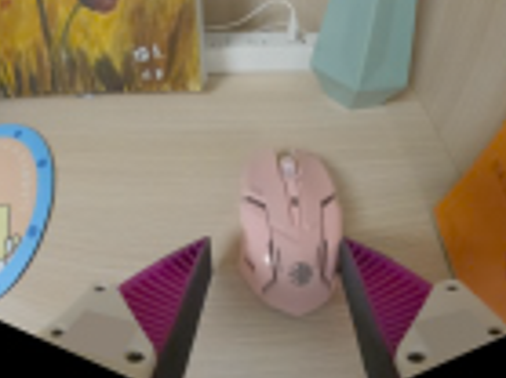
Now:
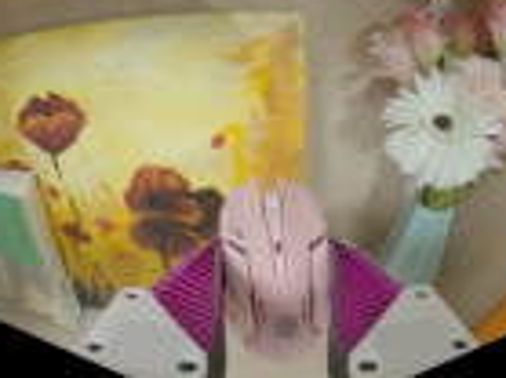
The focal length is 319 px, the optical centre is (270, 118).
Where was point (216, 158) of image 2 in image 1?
out of view
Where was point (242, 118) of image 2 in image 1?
out of view
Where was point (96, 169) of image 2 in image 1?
out of view
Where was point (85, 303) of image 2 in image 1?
out of view
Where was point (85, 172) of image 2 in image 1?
out of view
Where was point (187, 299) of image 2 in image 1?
on the gripper
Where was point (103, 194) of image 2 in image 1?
out of view
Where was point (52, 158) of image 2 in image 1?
out of view
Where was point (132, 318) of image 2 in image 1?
on the gripper
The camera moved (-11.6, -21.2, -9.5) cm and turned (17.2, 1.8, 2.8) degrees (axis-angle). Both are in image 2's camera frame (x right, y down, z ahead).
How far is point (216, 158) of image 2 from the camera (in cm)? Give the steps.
Same point in image 1: out of view, so can't triangulate
Estimated depth ≈ 32.6 cm
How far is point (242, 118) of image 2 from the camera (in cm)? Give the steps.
Same point in image 1: out of view, so can't triangulate
Estimated depth ≈ 31.8 cm
